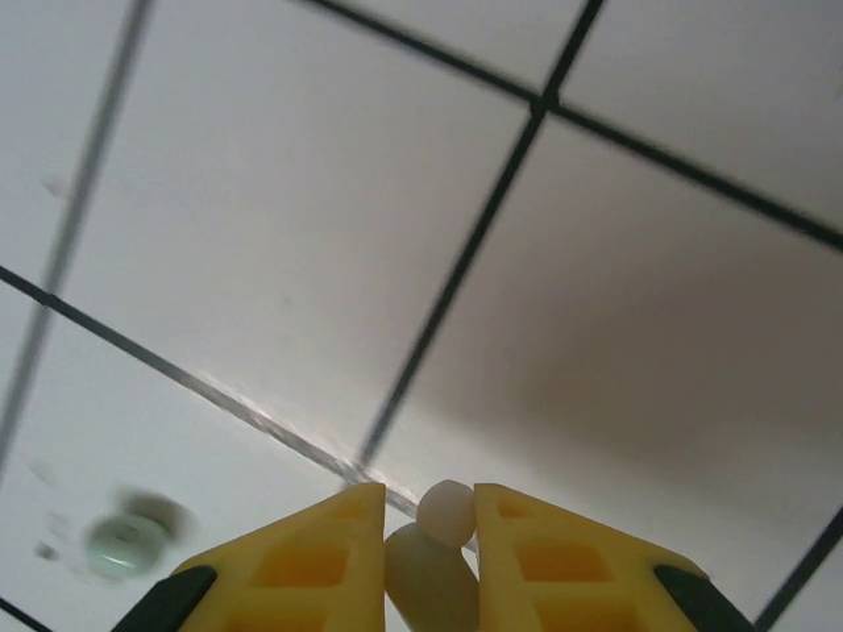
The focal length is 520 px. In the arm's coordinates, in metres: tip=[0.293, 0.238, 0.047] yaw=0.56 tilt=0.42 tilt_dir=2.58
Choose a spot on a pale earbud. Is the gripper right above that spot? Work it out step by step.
Pale earbud: at (447, 508)
Where the gripper would land: (432, 513)
Offset right in the image ≈ 0.004 m
Offset up in the image ≈ 0.005 m
Image right, in the arm's axes = (cos(yaw), sin(yaw)) = (cos(0.56), sin(0.56)) = (0.847, 0.531)
Image up, in the arm's axes = (-sin(yaw), cos(yaw)) = (-0.531, 0.847)
Move = offset right * image right + offset up * image up = 0.004 * (0.847, 0.531) + 0.005 * (-0.531, 0.847) = (0.001, 0.006) m
New position = tip + move = (0.293, 0.238) + (0.001, 0.006) = (0.294, 0.244) m
Distance to move = sqrt(0.001^2 + 0.006^2) = 0.006 m
Lined up (within 0.02 m)? 0.006 < 0.02, so yes
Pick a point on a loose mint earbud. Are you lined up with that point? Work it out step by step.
Loose mint earbud: at (125, 537)
Where the gripper would land: (432, 513)
Offset right in the image ≈ -0.089 m
Offset up in the image ≈ -0.026 m
Image right, in the arm's axes = (cos(yaw), sin(yaw)) = (cos(0.56), sin(0.56)) = (0.847, 0.531)
Image up, in the arm's axes = (-sin(yaw), cos(yaw)) = (-0.531, 0.847)
Move = offset right * image right + offset up * image up = -0.089 * (0.847, 0.531) + (-0.026) * (-0.531, 0.847) = (-0.062, -0.069) m
New position = tip + move = (0.293, 0.238) + (-0.062, -0.069) = (0.231, 0.169) m
Distance to move = sqrt((-0.062)^2 + (-0.069)^2) = 0.093 m
Lined up (within 0.02 m)? 0.093 >= 0.02, so no
